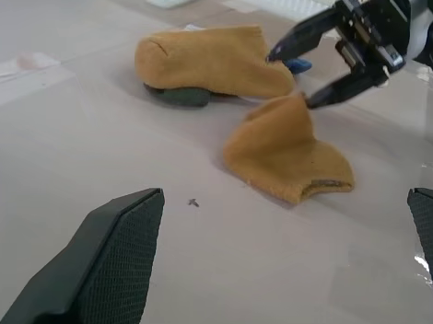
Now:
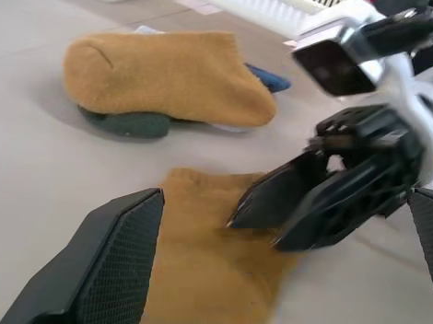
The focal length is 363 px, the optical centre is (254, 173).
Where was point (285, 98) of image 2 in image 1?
[305, 78]
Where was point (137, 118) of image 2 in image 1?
[185, 91]
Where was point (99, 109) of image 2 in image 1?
[158, 86]
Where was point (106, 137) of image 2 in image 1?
[164, 106]
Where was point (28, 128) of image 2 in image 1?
[112, 100]
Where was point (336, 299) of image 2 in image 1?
[325, 213]
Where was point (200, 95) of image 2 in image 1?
[232, 74]
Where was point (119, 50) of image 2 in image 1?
[172, 43]
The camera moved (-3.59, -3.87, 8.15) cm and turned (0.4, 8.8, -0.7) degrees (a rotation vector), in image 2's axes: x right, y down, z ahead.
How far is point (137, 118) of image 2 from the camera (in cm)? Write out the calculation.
Match in image 1: (185, 91)
Lens distortion: small
Without the rotation = (185, 91) rotated by (-0.4, -8.8, 0.7) degrees = (126, 89)
Shift in y = 89 - 118 = -29 px
Pixels from centre = 89 - 173 = -84 px
Depth = (focal length · move down - pixels from centre · move ahead) / shift = (363 · (-3.87) - (-84) · 8.15) / (-29) = (-1404.81 - (-684.6)) / (-29) = -720.21 / (-29) = 24.8 cm
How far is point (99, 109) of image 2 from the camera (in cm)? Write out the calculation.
Match in image 1: (158, 86)
Lens distortion: small
Without the rotation = (158, 86) rotated by (-0.4, -8.8, 0.7) degrees = (97, 82)
Shift in y = 82 - 109 = -27 px
Pixels from centre = 82 - 173 = -91 px
Depth = (focal length · move down - pixels from centre · move ahead) / shift = (363 · (-3.87) - (-91) · 8.15) / (-27) = (-1404.81 - (-741.65)) / (-27) = -663.16 / (-27) = 24.6 cm
